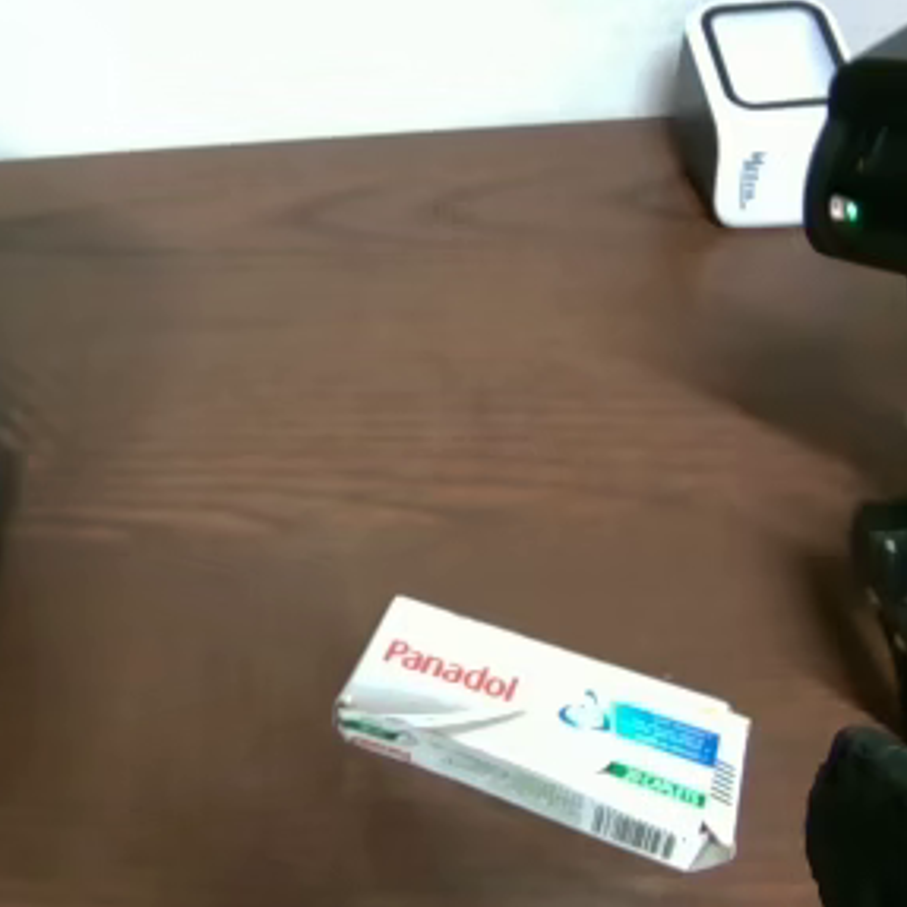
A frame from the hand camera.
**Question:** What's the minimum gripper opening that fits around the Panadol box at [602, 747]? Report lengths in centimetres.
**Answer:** around 5.3 centimetres

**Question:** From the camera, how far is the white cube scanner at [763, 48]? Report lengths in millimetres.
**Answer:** around 561 millimetres

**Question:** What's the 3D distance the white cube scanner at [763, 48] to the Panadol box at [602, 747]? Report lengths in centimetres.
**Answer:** around 41.4 centimetres

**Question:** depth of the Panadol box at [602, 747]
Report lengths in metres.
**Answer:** around 0.327 metres

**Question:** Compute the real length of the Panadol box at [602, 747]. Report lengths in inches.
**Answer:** around 5.0 inches

